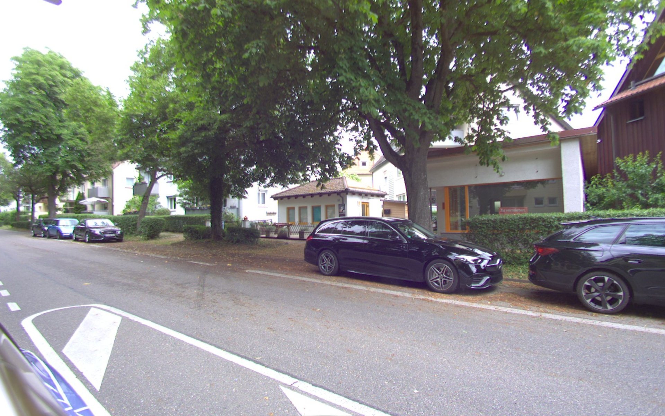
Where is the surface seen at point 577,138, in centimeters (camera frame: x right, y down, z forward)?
(839, -221, 1161)

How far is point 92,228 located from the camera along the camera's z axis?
19817mm

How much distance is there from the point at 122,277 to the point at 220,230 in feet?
28.6

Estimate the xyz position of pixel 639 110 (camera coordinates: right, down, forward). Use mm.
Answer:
(11910, -3565, 13195)

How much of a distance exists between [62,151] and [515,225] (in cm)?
3639

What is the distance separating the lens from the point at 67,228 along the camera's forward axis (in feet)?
77.7

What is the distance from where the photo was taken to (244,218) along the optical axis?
89.1 ft

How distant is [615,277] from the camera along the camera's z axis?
16.8 ft

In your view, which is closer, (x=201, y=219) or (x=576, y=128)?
(x=576, y=128)

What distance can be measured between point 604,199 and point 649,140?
8.18 feet

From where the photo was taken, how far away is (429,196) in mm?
10051

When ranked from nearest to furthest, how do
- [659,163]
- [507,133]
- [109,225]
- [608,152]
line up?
[507,133] → [659,163] → [608,152] → [109,225]

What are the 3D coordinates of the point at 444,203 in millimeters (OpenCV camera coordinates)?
(5573, -157, 16436)

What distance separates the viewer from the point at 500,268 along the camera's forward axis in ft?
21.2

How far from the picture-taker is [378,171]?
37.9 meters

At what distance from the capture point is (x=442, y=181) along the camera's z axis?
48.9 ft

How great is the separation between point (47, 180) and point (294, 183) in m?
32.5

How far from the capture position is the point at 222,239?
54.8 feet

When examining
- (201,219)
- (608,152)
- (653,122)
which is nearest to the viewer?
(653,122)

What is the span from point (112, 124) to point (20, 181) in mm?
32720

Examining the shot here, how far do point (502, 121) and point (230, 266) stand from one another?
857 centimetres

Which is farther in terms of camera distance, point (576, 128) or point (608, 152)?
point (608, 152)

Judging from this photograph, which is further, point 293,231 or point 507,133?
point 293,231
